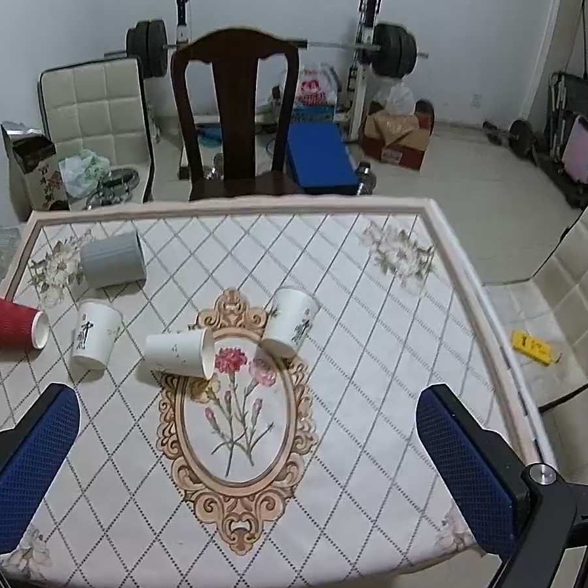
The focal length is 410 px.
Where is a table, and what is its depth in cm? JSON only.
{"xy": [382, 416], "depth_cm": 52.9}
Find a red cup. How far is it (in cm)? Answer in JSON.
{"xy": [9, 323], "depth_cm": 55.6}
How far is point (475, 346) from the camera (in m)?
0.602
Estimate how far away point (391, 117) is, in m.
2.089
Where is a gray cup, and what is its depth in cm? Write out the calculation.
Location: (114, 260)
Endpoints: (109, 237), (115, 287)
Span in pixels = √((115 − 109)² + (287 − 237)²) = 50 px
Real span ≈ 8.6 cm
Depth = focal length × real span ÷ span in pixels = 410 × 8.6 ÷ 50 = 70.5 cm
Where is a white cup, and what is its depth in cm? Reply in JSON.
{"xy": [177, 352], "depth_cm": 53.6}
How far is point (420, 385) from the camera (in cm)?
56.0
